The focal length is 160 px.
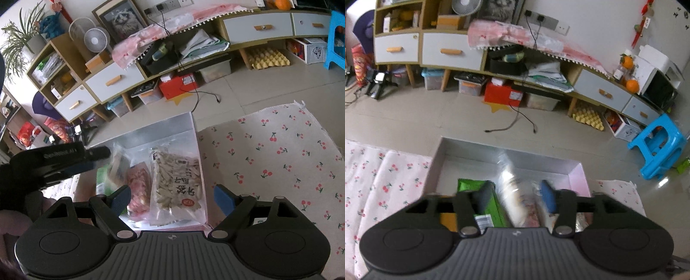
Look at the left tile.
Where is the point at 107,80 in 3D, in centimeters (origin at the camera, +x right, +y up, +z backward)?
(-41.1, 43.3, -89.0)

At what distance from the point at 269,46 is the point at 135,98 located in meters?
1.126

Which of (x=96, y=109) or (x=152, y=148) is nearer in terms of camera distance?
(x=152, y=148)

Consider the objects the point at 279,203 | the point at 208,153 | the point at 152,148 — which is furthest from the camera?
the point at 152,148

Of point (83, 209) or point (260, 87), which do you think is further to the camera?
point (260, 87)

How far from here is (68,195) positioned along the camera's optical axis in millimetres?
357

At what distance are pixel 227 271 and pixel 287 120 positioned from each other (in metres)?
0.275

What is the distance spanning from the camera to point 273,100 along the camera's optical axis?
673 mm

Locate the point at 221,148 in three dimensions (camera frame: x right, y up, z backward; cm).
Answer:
(8.0, 0.0, -25.8)

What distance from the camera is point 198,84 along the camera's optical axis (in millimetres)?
968

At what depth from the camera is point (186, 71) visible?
2.884 ft

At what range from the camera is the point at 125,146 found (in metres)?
0.337

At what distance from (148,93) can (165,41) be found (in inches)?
14.51

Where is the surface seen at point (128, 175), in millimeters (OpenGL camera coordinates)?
(-78, -47, -271)

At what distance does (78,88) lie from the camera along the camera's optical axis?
909 mm

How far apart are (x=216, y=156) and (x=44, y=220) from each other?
0.241 meters

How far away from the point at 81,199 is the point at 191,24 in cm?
89.2

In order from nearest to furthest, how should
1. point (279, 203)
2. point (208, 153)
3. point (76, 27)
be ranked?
point (279, 203)
point (208, 153)
point (76, 27)

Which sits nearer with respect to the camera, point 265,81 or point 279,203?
point 279,203

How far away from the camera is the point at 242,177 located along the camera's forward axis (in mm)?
215

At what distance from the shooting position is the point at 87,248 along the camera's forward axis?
0.044 meters

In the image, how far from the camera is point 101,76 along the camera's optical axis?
866 millimetres

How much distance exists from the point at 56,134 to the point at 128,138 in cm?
156.1
